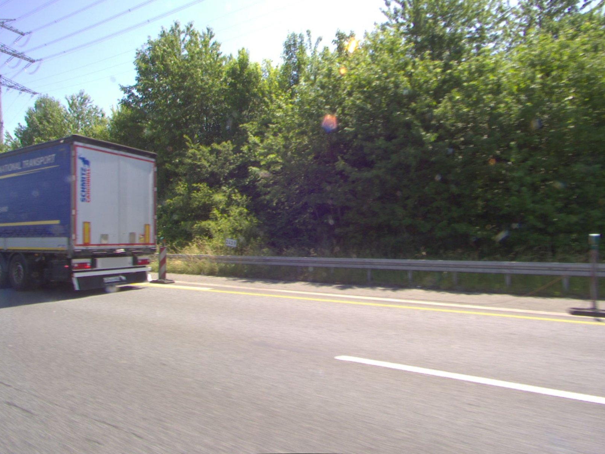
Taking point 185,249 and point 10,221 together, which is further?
point 185,249

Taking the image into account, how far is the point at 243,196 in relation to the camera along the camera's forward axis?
20023mm

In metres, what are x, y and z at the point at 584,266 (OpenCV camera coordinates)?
(7.04, 0.95, 9.35)

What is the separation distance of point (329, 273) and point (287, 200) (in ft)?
20.6

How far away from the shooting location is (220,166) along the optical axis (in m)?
20.4

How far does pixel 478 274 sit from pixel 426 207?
20.4ft

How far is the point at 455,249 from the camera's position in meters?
14.5

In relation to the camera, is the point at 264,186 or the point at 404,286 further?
the point at 264,186

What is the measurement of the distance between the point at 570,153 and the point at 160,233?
13.0 m

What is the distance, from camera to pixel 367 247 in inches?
643

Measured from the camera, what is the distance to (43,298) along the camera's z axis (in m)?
9.26

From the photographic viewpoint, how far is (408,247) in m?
14.9

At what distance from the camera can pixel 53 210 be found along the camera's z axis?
32.0 feet

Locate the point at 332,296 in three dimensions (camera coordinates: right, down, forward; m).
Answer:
(0.76, 1.72, 9.53)

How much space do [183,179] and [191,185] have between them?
115cm

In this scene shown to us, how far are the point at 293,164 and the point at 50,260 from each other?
1131cm

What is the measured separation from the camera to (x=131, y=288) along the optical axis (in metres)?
11.2

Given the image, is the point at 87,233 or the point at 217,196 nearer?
the point at 87,233

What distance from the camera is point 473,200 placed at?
43.8 feet

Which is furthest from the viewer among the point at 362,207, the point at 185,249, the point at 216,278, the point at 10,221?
the point at 185,249

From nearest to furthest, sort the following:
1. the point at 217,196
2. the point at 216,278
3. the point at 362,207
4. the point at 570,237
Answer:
the point at 570,237 < the point at 216,278 < the point at 362,207 < the point at 217,196

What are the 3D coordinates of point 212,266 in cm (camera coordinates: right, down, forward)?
(-372, 158, 1522)

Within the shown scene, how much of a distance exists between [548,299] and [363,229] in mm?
9471
